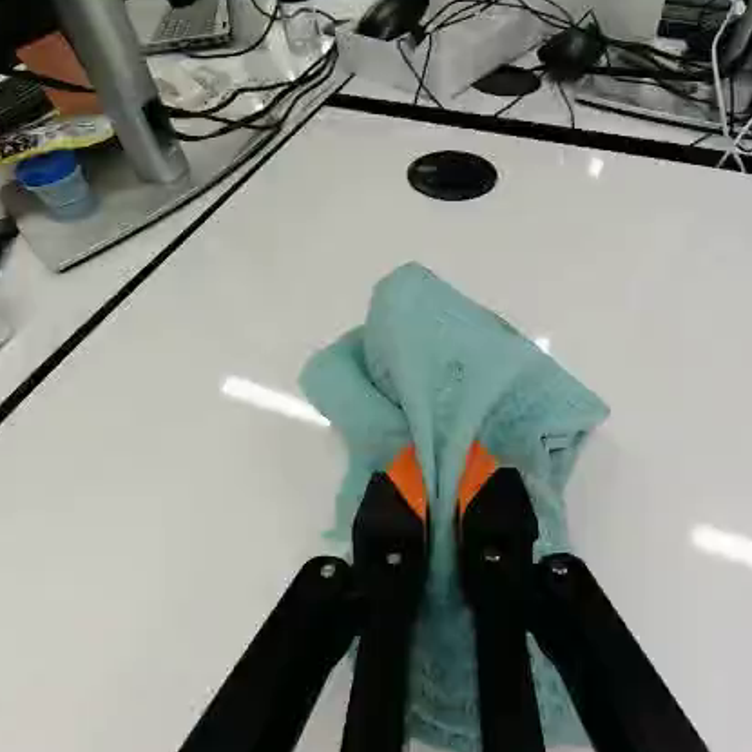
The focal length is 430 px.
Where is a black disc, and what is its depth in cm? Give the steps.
Location: (452, 176)
Edge pixels: (408, 175), (497, 175)
Apparent size = 497 − 408 = 89 px
Physical size ≈ 8.2 cm
Depth = focal length × physical size / apparent size = 430 × 8.2 / 89 = 39.6 cm
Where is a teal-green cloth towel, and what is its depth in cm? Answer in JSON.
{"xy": [435, 376], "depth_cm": 18.5}
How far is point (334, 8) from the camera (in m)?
0.737
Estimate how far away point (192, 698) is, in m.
0.171
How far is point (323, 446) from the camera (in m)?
0.238
